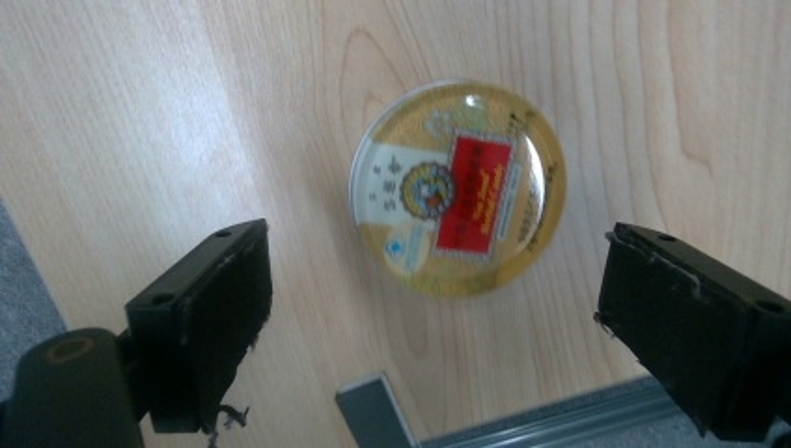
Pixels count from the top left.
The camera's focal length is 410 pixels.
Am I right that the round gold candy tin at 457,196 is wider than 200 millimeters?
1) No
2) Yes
1) No
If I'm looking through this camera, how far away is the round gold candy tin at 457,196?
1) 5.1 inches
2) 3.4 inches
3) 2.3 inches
1) 5.1 inches
